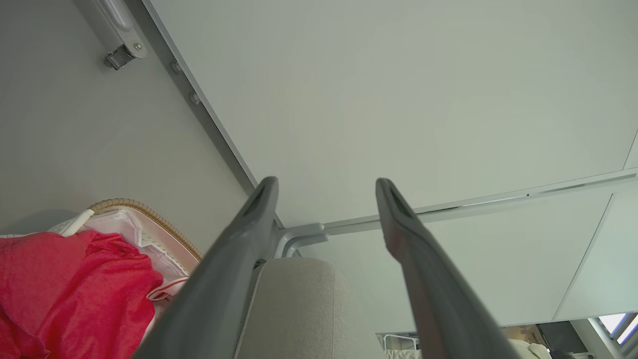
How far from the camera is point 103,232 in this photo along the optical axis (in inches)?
14.97

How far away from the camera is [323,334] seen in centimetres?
57.1

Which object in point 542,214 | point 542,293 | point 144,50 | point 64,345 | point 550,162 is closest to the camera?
point 64,345

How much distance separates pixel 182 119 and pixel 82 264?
0.50 metres

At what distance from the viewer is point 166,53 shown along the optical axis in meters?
0.68

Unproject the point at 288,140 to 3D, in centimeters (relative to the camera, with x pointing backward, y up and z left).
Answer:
(-76.3, 15.2, 10.1)

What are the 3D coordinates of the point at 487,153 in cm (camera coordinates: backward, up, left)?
(-71.9, 10.5, -50.4)

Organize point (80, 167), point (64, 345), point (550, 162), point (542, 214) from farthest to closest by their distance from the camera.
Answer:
point (542, 214) > point (550, 162) > point (80, 167) > point (64, 345)

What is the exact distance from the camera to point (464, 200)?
0.85m

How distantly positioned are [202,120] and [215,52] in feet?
0.82

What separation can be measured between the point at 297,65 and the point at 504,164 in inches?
26.98

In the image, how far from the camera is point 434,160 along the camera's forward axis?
0.76 metres

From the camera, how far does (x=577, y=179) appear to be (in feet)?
2.42

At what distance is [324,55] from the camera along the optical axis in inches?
24.05

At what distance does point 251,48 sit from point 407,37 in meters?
0.39

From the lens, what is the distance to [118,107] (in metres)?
0.53

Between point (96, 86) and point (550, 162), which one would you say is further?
point (550, 162)

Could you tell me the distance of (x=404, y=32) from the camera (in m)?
0.56

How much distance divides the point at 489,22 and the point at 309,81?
43.7 centimetres

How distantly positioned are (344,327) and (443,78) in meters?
0.70

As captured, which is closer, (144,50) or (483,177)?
(144,50)

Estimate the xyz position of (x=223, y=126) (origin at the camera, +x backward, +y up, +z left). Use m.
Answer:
(-0.746, 0.193, 0.304)

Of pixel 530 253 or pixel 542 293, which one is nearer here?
pixel 530 253
